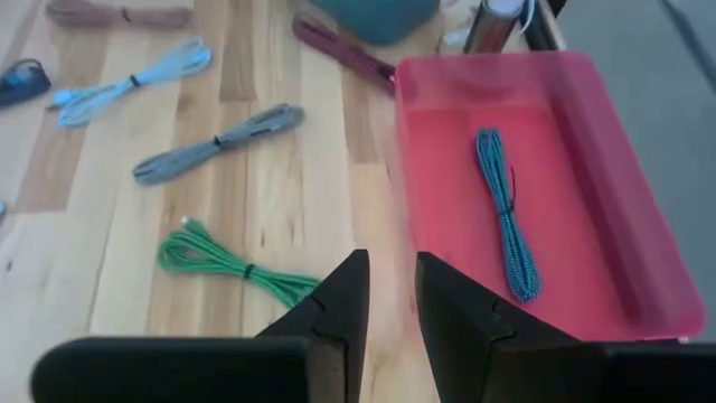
Measured in 3D, the distance from the point at (x=223, y=97) to the pink bin at pixel (x=627, y=190) is 0.389 meters.
From where the picture was taken, the pink bin at pixel (x=627, y=190) is about 0.298 meters away.
The z-distance from the camera to the point at (x=182, y=78) is 0.395 meters.
The point at (x=223, y=97) sits deeper in the scene than the point at (x=78, y=222), by 0.061 meters.
Given the point at (x=85, y=261) and the point at (x=615, y=97), the farther one from the lens is the point at (x=615, y=97).
